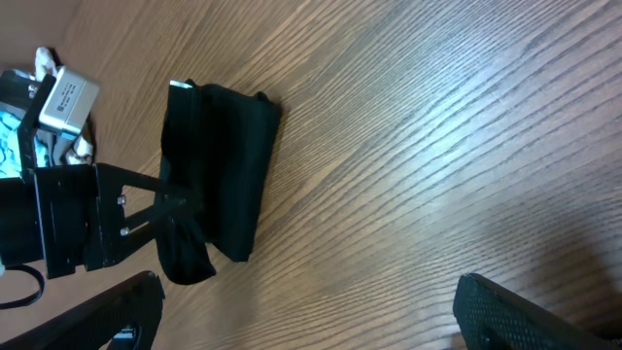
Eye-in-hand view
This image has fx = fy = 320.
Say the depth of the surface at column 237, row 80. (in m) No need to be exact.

Approximately 0.39 m.

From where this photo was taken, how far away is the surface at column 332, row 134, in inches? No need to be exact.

Maybe 13 in.

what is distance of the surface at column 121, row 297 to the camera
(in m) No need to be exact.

0.08 m or so.

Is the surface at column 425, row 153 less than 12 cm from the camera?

No

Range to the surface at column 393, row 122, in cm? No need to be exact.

Maybe 29 cm.

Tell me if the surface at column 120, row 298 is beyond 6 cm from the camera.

Yes

